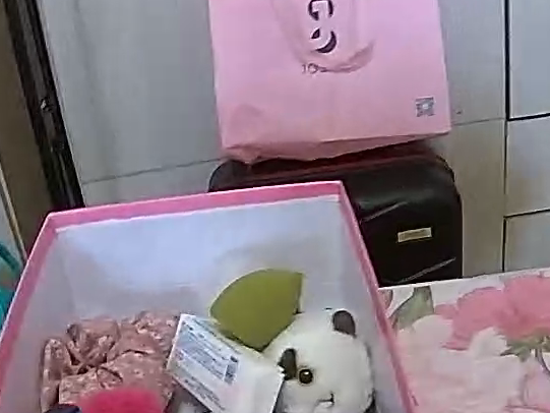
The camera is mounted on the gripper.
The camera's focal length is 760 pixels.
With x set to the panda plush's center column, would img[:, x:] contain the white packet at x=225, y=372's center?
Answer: No
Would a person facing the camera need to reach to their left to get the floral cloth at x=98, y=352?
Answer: No
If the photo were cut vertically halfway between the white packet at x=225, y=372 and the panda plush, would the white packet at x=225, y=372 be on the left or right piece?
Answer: Left
